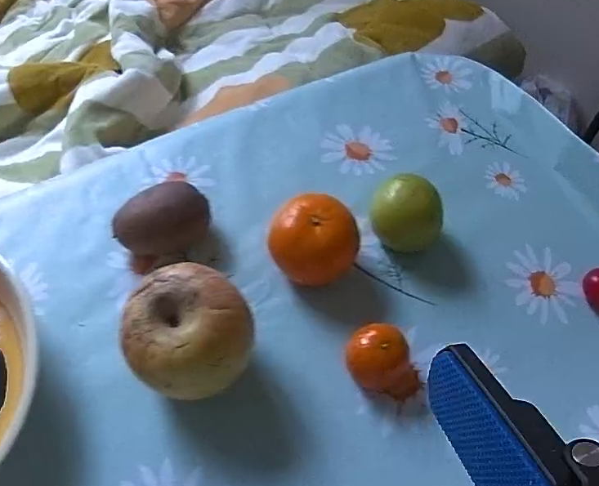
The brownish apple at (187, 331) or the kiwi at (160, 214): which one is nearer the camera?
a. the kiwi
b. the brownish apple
b
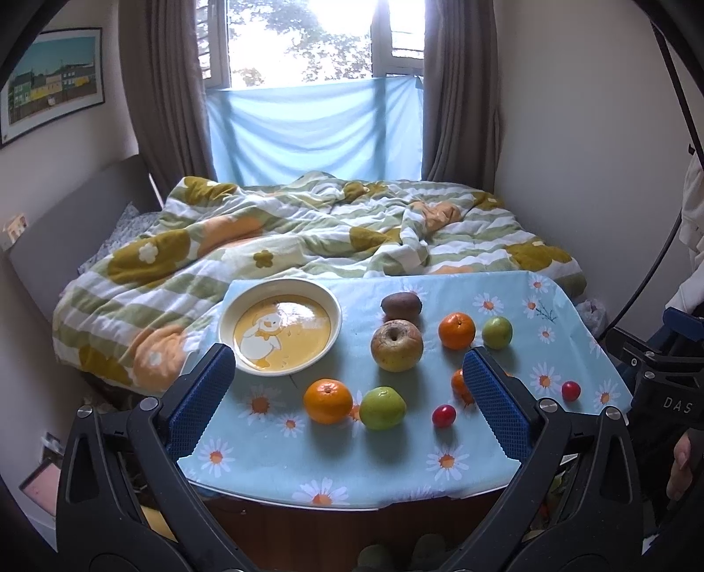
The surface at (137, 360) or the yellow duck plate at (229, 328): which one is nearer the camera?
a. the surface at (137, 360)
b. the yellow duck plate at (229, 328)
b
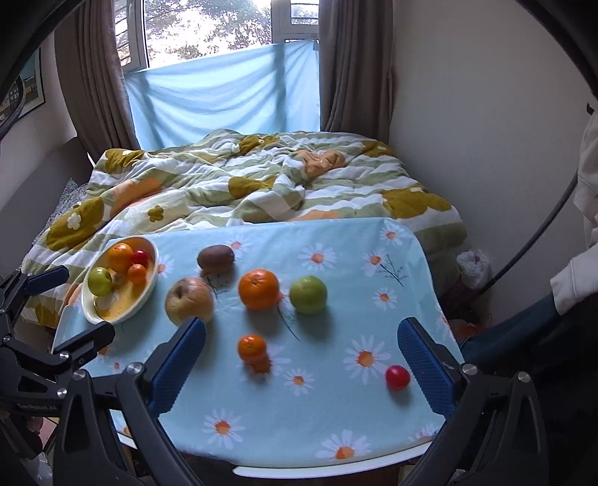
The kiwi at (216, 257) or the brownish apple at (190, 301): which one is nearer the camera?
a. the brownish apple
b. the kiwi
a
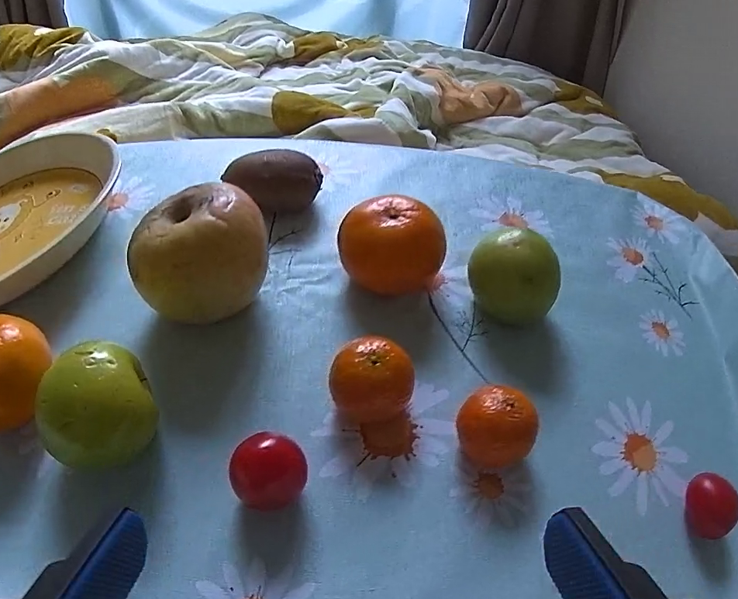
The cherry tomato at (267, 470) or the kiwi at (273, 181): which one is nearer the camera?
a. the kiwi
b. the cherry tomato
b
